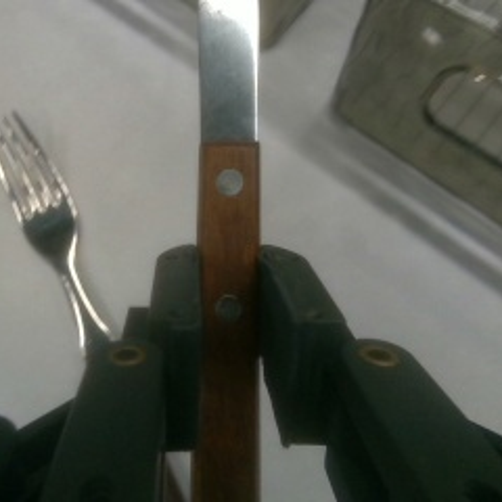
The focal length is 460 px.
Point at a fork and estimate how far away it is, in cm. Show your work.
Position in the image: (36, 187)
Opposite edges: (31, 242), (76, 220)
Apparent span = √((76 - 31)² + (242 - 220)²) = 50 px
Physical span ≈ 2.2 cm
Distance = focal length × physical span / apparent span = 460 × 2.2 / 50 = 20.2 cm
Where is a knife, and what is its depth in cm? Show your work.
Position in the image: (226, 452)
Opposite edges: (199, 250), (256, 250)
Apparent span = 256 - 199 = 57 px
Physical span ≈ 1.0 cm
Distance = focal length × physical span / apparent span = 460 × 1.0 / 57 = 8.1 cm
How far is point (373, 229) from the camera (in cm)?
18.7
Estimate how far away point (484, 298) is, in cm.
17.7
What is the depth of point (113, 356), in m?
0.067
